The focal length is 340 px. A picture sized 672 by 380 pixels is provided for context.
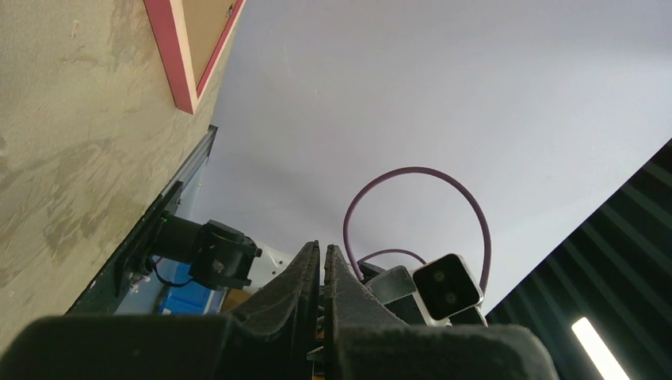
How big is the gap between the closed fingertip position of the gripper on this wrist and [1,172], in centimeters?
15.7

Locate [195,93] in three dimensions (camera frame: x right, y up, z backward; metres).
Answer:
(-0.158, 0.109, -0.367)

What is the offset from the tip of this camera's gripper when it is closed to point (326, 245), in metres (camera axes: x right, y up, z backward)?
(-0.032, -0.113, -0.751)

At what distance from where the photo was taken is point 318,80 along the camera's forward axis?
2.223ft

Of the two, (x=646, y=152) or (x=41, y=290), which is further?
(x=646, y=152)

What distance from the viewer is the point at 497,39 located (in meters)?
0.649

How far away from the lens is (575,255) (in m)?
2.301

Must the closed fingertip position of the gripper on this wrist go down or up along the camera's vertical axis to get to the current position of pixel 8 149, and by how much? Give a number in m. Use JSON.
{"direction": "up", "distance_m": 0.045}

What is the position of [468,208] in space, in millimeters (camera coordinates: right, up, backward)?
(321, -39, -855)

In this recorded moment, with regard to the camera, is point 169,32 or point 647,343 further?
point 647,343

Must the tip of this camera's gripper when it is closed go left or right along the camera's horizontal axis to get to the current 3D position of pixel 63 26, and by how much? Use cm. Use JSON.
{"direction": "left", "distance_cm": 12.6}

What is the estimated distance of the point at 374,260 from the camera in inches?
36.76

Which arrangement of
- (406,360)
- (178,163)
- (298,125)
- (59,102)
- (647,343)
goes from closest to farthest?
(406,360)
(59,102)
(178,163)
(298,125)
(647,343)

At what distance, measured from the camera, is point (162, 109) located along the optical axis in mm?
348

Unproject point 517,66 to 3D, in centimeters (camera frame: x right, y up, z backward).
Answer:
(35.5, 25.4, -67.8)

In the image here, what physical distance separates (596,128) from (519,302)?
209.9 centimetres

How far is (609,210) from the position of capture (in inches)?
86.96

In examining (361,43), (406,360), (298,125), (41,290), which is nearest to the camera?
(406,360)

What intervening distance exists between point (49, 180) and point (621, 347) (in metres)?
2.540

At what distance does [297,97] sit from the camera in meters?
0.694

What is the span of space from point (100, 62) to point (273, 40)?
0.478 metres

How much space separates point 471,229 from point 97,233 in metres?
0.815

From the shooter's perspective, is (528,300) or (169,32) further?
(528,300)

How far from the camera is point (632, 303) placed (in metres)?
1.893

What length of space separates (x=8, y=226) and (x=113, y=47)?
0.119m

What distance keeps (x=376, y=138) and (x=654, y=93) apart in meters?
0.595

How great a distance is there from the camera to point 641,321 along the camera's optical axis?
5.990 feet
